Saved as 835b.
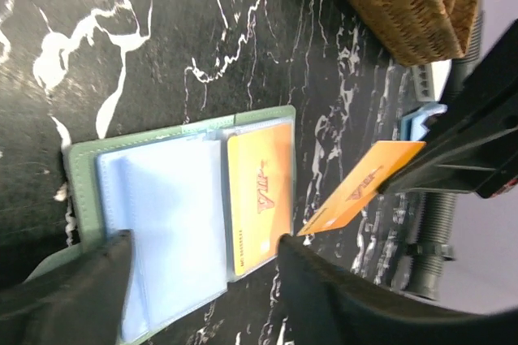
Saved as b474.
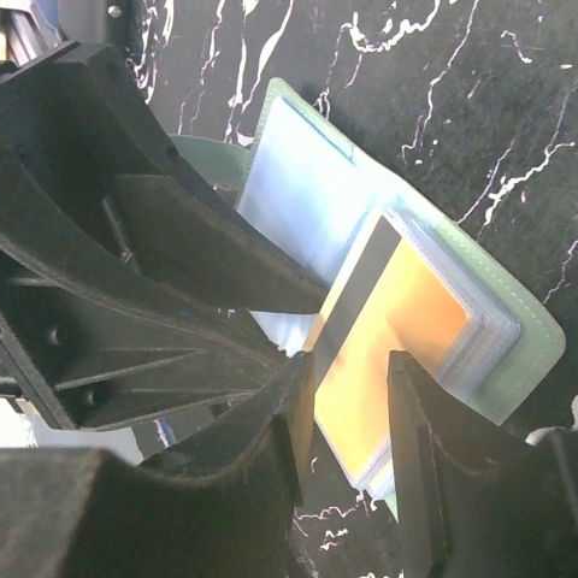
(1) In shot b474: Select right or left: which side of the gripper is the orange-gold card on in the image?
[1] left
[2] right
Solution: 2
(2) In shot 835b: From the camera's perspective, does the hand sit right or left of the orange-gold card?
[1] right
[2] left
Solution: 2
